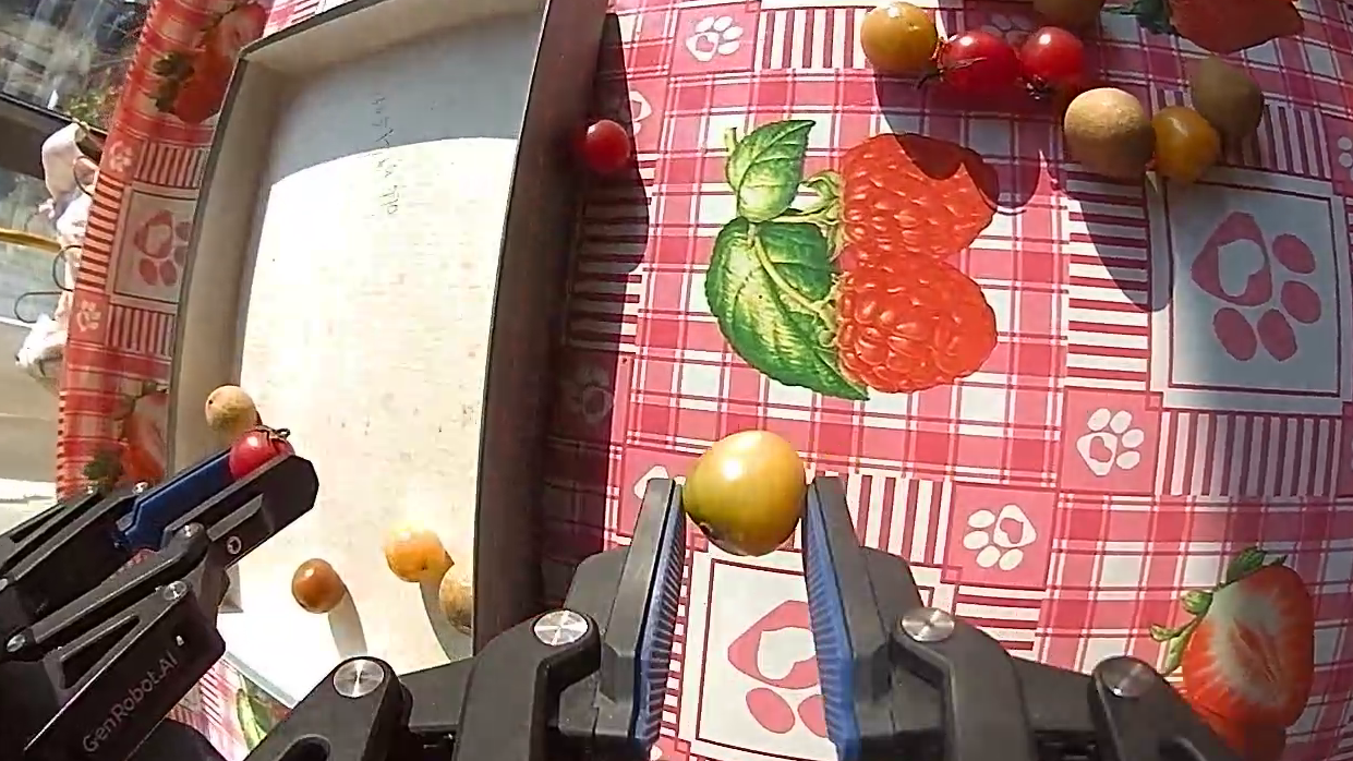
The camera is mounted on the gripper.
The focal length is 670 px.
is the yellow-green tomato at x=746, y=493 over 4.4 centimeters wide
No
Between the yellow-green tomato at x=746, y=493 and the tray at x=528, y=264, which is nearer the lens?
yellow-green tomato
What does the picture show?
A black gripper with blue pads holds a yellow-green tomato-like fruit above a red and white patterned tablecloth, beside a shallow open box.
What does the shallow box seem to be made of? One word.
Cardboard
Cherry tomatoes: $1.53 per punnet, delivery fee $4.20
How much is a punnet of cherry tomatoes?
A punnet of cherry tomatoes costs $1.53.
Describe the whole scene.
Two black grippers work over a sunlit table covered with a red and white cloth printed with berries and paw prints. One holds a yellow-green round fruit, while the other holds a small red tomato over a shallow pale box. More small red, orange and brownish round items lie in the box and on the cloth.
